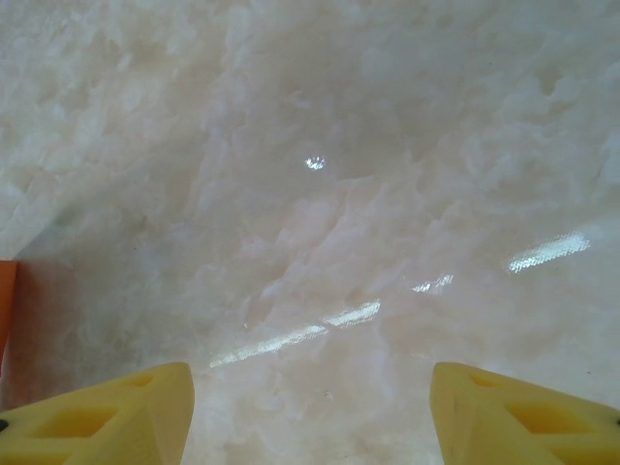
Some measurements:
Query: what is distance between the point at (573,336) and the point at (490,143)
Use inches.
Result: 4.0 inches
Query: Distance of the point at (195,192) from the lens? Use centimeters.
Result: 25.9 centimeters
